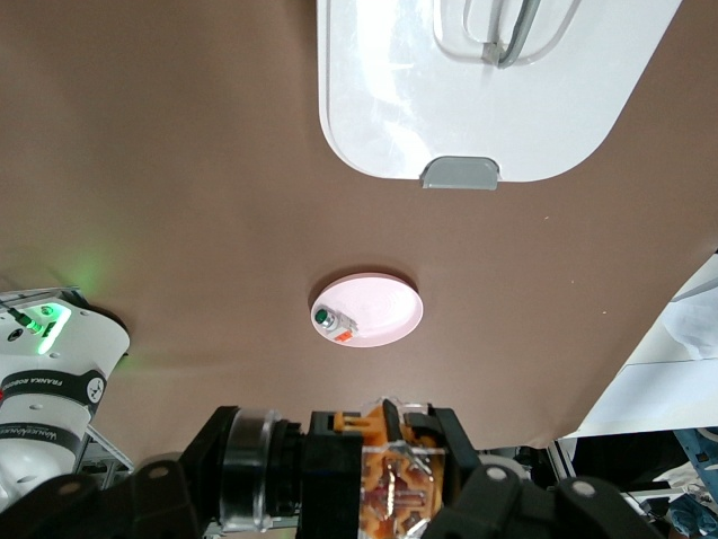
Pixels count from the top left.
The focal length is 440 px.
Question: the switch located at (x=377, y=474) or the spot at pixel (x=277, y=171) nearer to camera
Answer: the switch located at (x=377, y=474)

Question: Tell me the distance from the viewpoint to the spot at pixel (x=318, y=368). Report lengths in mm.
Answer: 855 millimetres

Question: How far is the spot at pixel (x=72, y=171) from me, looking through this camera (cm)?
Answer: 51.3 centimetres

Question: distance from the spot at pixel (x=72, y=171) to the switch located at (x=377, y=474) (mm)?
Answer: 547 millimetres

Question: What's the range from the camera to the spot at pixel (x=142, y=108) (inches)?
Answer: 18.3 inches

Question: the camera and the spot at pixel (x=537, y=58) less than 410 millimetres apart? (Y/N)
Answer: Y

